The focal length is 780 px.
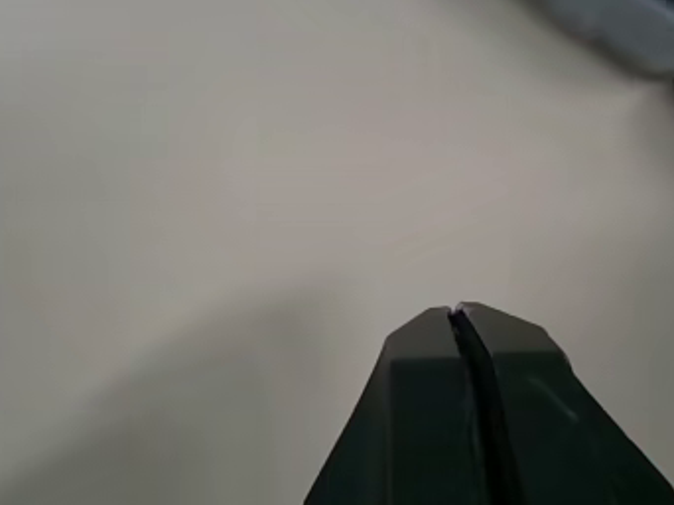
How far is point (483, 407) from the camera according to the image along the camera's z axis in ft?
0.236

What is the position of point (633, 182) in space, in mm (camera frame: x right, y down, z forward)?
(63, -15, 161)

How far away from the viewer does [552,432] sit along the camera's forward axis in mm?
67

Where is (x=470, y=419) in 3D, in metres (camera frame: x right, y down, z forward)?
(0.012, 0.015, 0.069)

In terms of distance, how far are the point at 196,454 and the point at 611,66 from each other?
0.128 m

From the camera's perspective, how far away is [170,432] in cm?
12.0

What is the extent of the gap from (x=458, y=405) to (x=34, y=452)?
73 mm

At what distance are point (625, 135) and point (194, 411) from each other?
11.0cm

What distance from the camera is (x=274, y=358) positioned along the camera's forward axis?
12.9cm

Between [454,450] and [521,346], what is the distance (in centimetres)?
1.7

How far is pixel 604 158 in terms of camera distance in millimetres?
163

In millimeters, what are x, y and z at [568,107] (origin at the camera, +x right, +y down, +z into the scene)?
(52, -32, 169)

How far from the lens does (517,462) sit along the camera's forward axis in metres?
0.064

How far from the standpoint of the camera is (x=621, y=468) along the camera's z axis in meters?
0.065

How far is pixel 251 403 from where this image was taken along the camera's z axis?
125 millimetres

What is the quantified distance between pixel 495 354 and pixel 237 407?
0.195 feet

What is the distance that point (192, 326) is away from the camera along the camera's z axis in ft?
0.427

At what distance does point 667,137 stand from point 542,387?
11.8 centimetres
